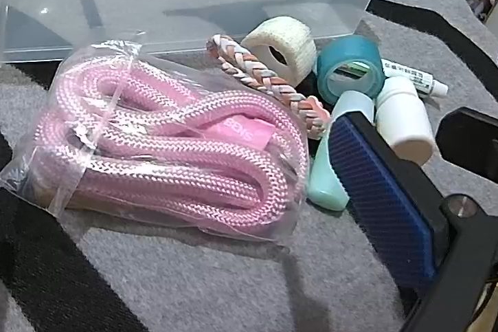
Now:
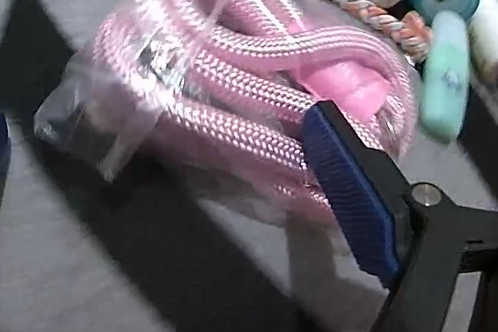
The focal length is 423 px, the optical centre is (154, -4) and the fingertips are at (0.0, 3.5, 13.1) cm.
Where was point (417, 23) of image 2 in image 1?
[314, 102]
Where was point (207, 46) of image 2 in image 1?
[113, 122]
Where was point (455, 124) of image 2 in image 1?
[340, 199]
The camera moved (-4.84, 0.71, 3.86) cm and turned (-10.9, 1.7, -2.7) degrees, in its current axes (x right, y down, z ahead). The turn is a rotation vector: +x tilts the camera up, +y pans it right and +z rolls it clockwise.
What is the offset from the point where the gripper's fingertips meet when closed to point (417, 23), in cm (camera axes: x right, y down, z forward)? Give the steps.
Same point in image 1: (314, 102)
Lens distortion: too large to triangulate
Depth by eye ≈ 16.4 cm
Right of the camera ≈ 11.9 cm
Down from the camera ≈ 1.2 cm
Offset = (right, down, depth) − fingertips = (11.9, 1.2, 16.4) − (0.0, 3.5, 13.1) = (11.9, -2.3, 3.3) cm
Between the fingers? no
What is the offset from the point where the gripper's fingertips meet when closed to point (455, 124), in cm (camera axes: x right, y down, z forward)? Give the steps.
Same point in image 1: (340, 199)
Lens distortion: too large to triangulate
Depth by eye ≈ 13.3 cm
Right of the camera ≈ 12.1 cm
Down from the camera ≈ 5.2 cm
Offset = (right, down, depth) − fingertips = (12.1, 5.2, 13.3) − (0.0, 3.5, 13.1) = (12.1, 1.7, 0.2) cm
Between the fingers? no
